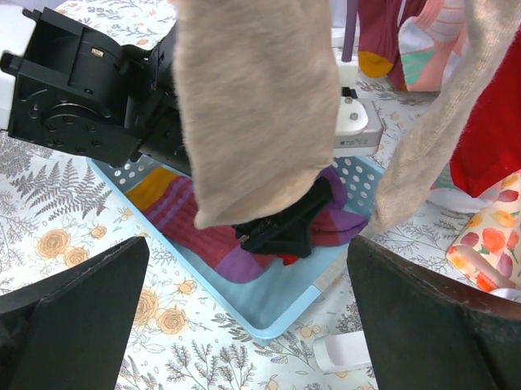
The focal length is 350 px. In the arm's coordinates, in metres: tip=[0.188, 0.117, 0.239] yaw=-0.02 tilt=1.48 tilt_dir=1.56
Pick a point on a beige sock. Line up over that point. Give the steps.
Beige sock: at (487, 26)
Spot straight below the gripper: (262, 332)
Offset right in the image ≈ 0.076 m
Offset up in the image ≈ 0.029 m
Image right, in the arm's axes = (cos(yaw), sin(yaw)) = (cos(-0.02), sin(-0.02)) = (1.000, -0.020)
Image up, in the arm's axes = (-sin(yaw), cos(yaw)) = (0.020, 1.000)
Move = offset right × image right + offset up × image up = 0.076 × (1.000, -0.020) + 0.029 × (0.020, 1.000) = (0.077, 0.027) m
Goal = tip + move = (0.188, 0.117) + (0.077, 0.027) = (0.265, 0.144) m
Length of the move = √(0.077² + 0.027²) = 0.082 m
Lined up to begin with (within 0.02 m)? 0.082 ≥ 0.02, so no
